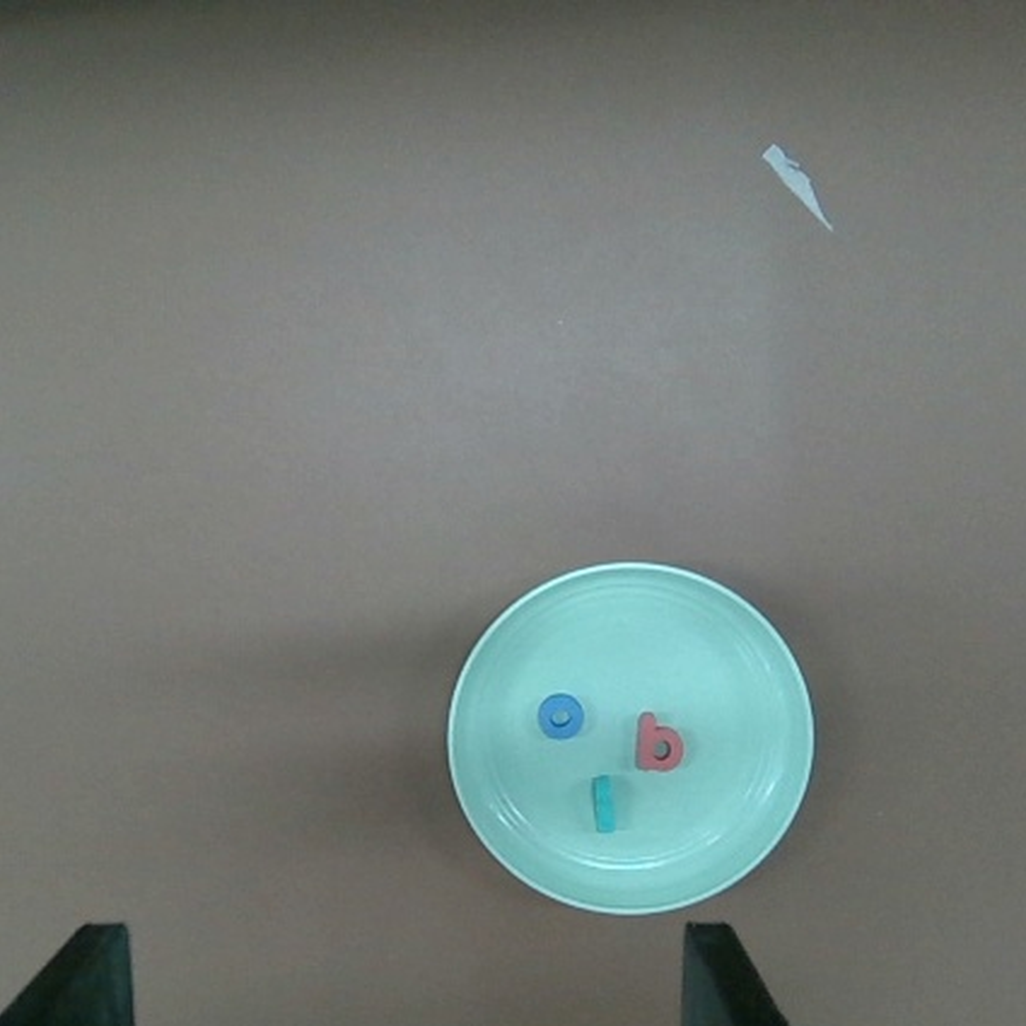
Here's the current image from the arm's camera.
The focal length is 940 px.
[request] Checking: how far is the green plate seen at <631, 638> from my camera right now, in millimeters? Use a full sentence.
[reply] Along the camera's viewing axis, the green plate seen at <631, 638> is 518 mm out.
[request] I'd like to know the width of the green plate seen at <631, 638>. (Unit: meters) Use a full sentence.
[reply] From the image, the width of the green plate seen at <631, 638> is estimated at 0.196 m.
